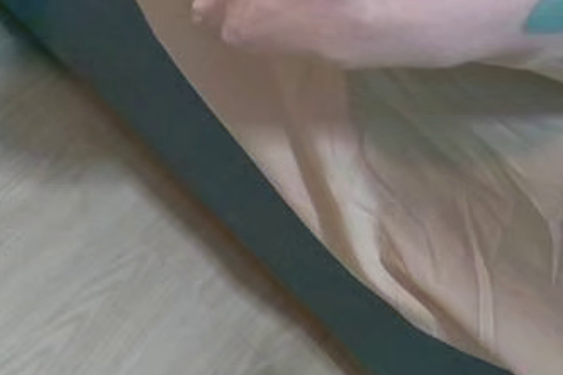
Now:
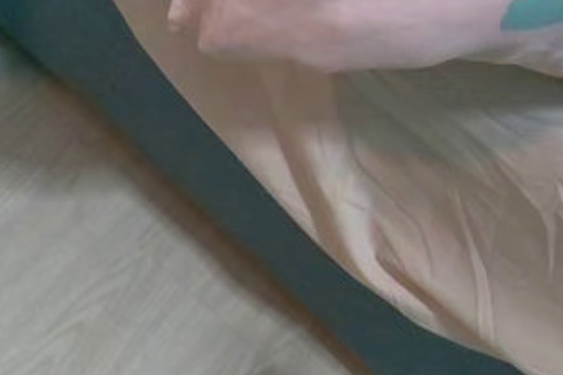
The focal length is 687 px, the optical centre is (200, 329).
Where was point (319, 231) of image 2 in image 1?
[325, 232]
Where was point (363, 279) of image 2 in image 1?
[367, 281]
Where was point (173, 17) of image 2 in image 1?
[198, 7]
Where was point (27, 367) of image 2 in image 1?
[27, 356]
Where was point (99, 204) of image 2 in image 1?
[104, 197]
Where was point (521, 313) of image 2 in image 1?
[522, 319]
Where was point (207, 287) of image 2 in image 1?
[209, 284]
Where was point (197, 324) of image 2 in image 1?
[197, 321]
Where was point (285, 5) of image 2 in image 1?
out of view
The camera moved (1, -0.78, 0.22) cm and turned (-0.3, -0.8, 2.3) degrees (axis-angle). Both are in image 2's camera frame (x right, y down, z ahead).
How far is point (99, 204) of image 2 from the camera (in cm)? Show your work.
Match in image 1: (104, 197)
Lens distortion: small
Without the rotation = (104, 197) rotated by (0.3, 0.8, -2.3) degrees = (108, 197)
Disparity in x = 108 - 99 = 9 px, too small to triangulate
Estimated depth: about 75.3 cm
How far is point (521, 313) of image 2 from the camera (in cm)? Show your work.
Match in image 1: (522, 319)
Lens distortion: small
Without the rotation = (522, 319) rotated by (0.3, 0.8, -2.3) degrees = (533, 302)
Disparity in x = 533 - 521 = 12 px
Pixels from centre = 533 - 200 = 333 px
Depth = (focal length * move right - pixels from centre * move ahead) / disparity = (687 * 1 - 333 * 0.22) / 12 = (687 - 73.26) / 12 = 613.74 / 12 = 51.1 cm
